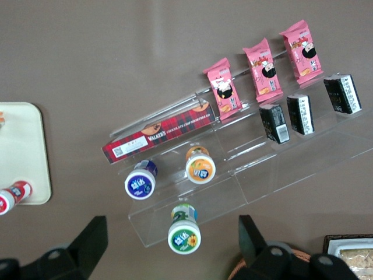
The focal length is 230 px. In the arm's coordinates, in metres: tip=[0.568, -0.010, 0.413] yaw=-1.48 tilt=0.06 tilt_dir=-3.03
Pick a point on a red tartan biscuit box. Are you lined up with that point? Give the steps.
Red tartan biscuit box: at (157, 133)
Where the gripper would land: (185, 130)
Offset right in the picture ≈ -0.055 m
Offset up in the picture ≈ 0.012 m
Picture right, in the arm's axes = (cos(yaw), sin(yaw)) = (cos(-1.48), sin(-1.48)) = (0.091, -0.996)
Picture up, in the arm's axes = (-sin(yaw), cos(yaw)) = (0.996, 0.091)
Move = offset right × picture right + offset up × picture up = -0.055 × (0.091, -0.996) + 0.012 × (0.996, 0.091) = (0.007, 0.056) m
Goal = tip + move = (0.568, -0.010) + (0.007, 0.056) = (0.575, 0.046) m
Distance to move = √(0.007² + 0.056²) = 0.056 m
Lined up (within 0.02 m)? 0.056 ≥ 0.02, so no
